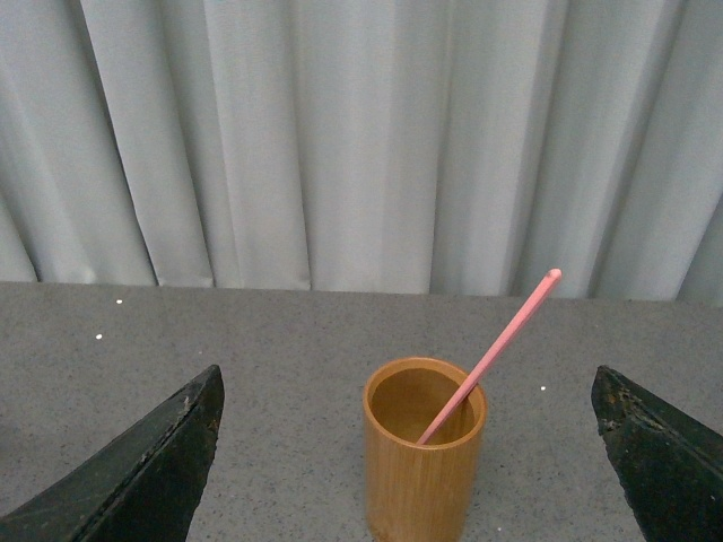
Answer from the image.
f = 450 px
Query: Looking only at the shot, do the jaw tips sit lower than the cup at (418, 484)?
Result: No.
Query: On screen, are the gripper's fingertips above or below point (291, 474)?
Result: In the photo, the gripper's fingertips are above point (291, 474).
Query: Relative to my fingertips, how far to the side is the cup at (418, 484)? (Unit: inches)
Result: Around 1.1 in to the right.
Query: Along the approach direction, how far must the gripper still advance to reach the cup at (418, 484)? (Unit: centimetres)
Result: Roughly 10.4 cm.
